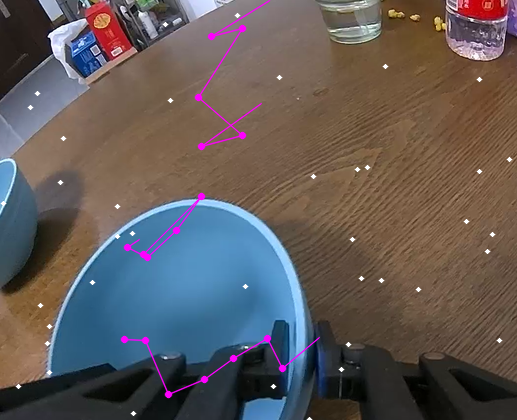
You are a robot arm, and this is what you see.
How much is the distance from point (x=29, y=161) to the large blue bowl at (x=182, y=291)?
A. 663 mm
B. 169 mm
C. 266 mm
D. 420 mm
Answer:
D
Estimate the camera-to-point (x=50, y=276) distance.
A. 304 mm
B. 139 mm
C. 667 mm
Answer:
A
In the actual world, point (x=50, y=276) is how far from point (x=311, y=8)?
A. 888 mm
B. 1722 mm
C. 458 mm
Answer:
C
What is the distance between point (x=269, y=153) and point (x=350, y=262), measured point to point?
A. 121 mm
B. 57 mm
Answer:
A
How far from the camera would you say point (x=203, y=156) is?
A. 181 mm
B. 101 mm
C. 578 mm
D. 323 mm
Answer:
D
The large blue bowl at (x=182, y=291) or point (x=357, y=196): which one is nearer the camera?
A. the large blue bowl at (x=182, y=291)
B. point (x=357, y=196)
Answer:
A
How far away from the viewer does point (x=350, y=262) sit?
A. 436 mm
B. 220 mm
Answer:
B
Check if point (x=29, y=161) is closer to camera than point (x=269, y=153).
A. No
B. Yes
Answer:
A
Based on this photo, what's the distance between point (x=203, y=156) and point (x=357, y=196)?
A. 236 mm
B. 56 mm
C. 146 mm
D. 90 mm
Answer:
C
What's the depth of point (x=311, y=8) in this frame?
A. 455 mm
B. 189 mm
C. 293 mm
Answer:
A
